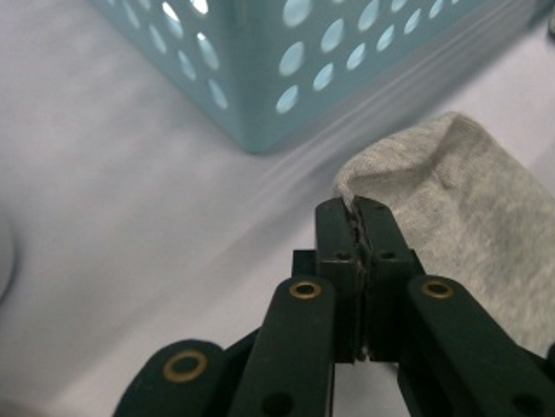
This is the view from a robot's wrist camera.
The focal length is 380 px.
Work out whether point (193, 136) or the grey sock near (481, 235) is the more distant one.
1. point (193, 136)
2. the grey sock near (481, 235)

1

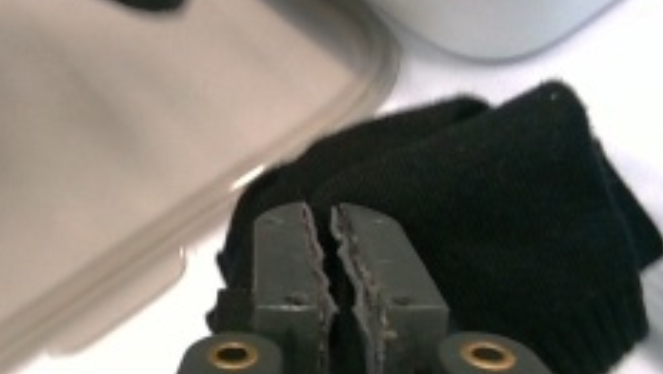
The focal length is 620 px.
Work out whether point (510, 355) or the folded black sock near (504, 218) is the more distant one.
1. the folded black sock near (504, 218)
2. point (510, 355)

1

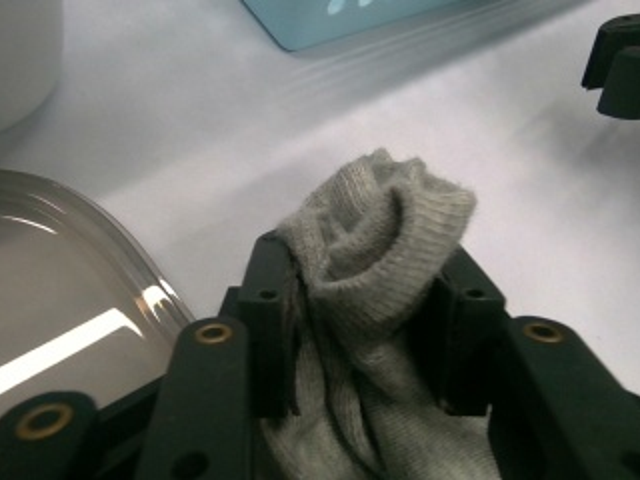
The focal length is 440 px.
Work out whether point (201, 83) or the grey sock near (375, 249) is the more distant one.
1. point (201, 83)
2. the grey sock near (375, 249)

1

